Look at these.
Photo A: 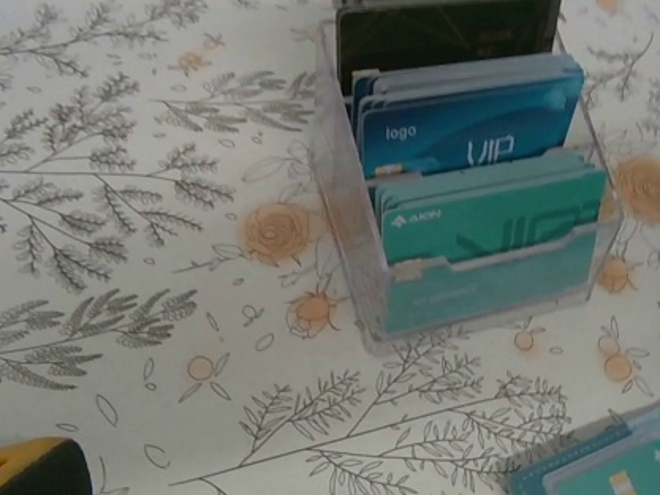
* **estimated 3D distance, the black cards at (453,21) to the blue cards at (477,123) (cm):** 4.0
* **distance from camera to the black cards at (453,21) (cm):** 23.4
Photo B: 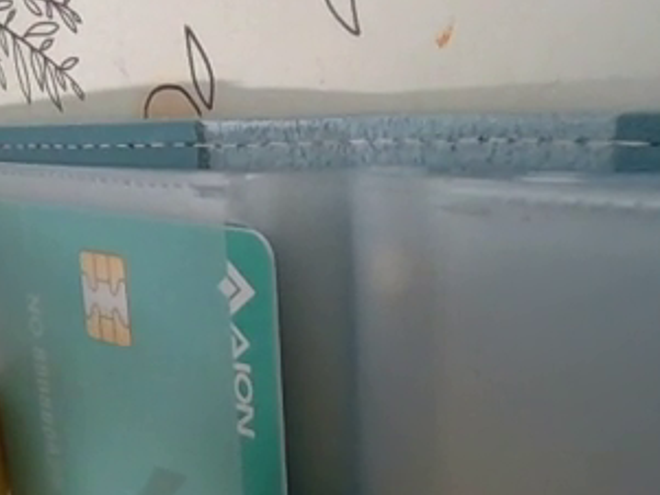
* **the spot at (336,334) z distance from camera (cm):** 9.1
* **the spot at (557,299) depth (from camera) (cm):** 7.7
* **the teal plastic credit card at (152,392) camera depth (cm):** 10.2
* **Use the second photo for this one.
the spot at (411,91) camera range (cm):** 8.5
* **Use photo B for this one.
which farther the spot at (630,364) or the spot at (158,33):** spot at (158,33)
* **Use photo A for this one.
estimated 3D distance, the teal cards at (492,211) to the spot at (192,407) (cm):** 13.3
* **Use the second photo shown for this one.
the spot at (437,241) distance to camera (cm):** 8.3
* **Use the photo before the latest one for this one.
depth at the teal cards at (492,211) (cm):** 23.0
